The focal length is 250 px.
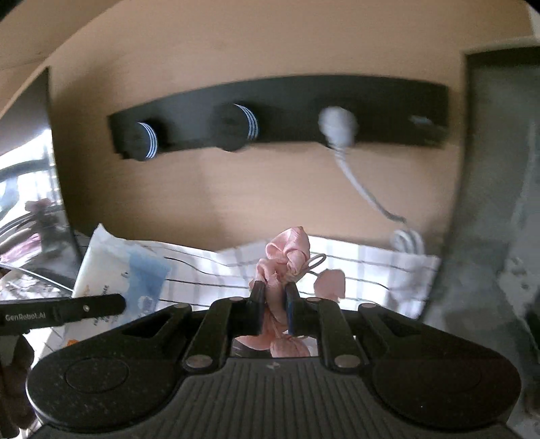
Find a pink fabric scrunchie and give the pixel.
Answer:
(287,260)

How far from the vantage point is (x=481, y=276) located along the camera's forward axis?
174mm

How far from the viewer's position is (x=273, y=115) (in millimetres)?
269

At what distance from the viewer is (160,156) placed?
0.35m

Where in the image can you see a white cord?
[352,178]

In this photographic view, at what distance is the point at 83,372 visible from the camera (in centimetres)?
4.2

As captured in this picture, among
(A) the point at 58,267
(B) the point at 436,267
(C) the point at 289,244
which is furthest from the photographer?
(A) the point at 58,267

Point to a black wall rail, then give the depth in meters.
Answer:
[279,114], 0.266 meters

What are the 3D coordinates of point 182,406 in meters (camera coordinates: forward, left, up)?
(0.041, 0.019, -0.037)

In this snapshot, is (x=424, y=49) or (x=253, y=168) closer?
(x=424, y=49)

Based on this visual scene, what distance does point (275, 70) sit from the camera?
0.25 metres

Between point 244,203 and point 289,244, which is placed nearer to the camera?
point 289,244

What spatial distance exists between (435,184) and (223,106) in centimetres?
28.2

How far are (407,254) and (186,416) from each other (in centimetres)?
30.3

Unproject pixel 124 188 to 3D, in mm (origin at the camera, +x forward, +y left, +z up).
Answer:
(397, 268, 69)

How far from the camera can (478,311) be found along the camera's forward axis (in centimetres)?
17.3

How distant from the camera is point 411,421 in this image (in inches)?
1.33

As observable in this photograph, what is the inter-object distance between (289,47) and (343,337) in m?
0.29

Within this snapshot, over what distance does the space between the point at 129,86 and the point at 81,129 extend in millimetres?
157

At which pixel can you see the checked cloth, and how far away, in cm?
(371, 274), 32.4 cm

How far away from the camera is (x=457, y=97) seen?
20.4 centimetres
